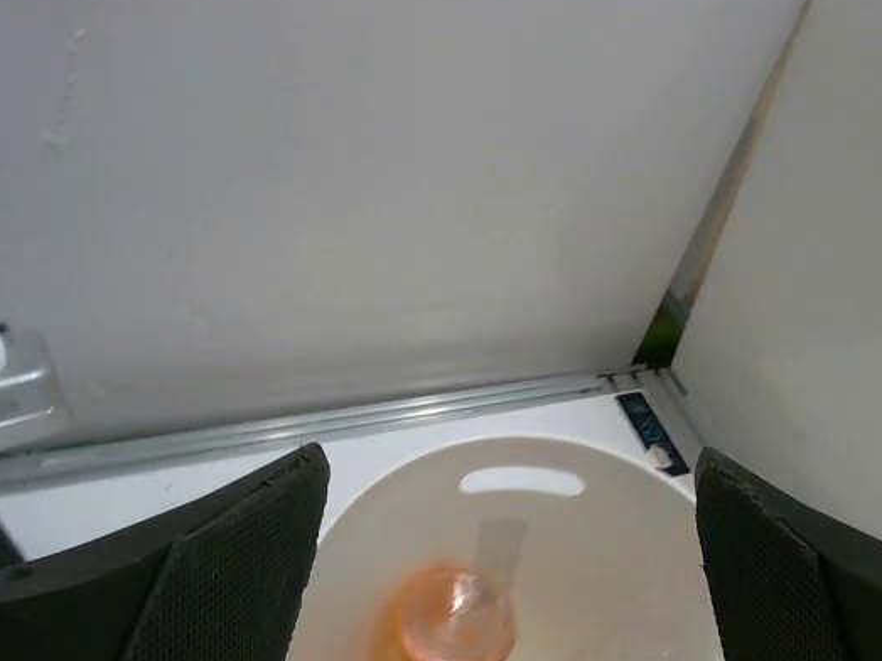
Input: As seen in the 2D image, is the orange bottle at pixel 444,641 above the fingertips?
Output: No.
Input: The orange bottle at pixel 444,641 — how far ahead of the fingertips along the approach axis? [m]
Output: 0.021 meters.
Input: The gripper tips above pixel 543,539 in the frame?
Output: Yes.
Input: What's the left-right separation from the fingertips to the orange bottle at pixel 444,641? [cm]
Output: From here, 3.7 centimeters to the left.
